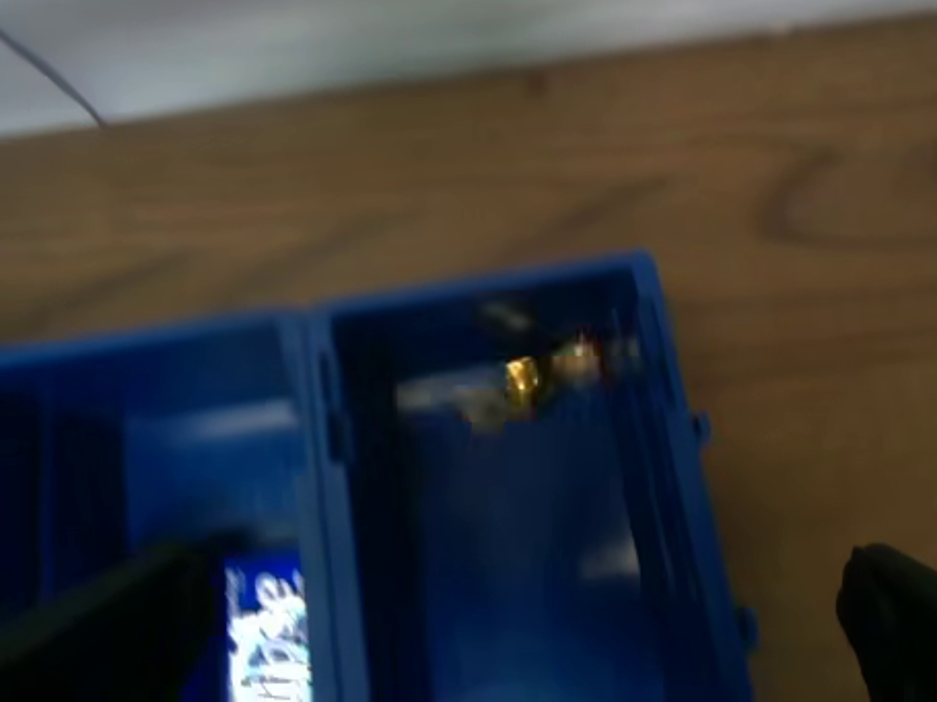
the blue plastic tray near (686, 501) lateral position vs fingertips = 4 centimetres right.
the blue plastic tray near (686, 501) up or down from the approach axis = Down.
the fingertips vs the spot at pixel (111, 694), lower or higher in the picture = Higher.
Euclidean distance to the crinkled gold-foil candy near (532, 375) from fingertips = 16 centimetres.
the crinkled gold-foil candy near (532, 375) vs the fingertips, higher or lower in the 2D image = Higher.
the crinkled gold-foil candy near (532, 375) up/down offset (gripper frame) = 6 centimetres down.
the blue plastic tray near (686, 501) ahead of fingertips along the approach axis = 6 centimetres.
